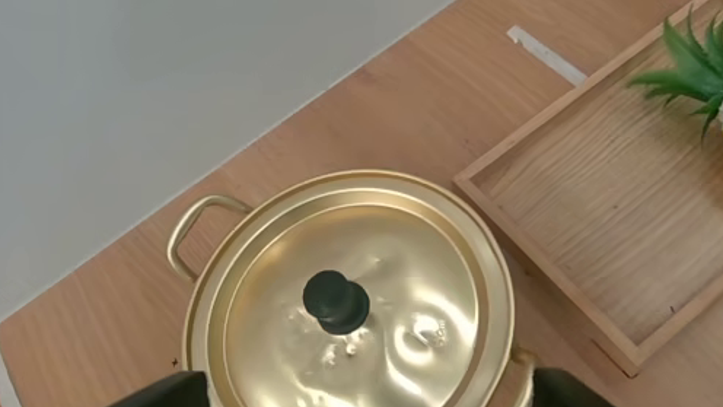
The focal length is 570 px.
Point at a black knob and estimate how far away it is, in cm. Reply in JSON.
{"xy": [337, 299], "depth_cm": 25.9}
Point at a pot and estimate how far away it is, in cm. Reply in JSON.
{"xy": [350, 327], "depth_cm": 27.5}
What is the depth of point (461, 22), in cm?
45.7
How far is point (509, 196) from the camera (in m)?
0.372
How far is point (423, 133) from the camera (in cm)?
41.6
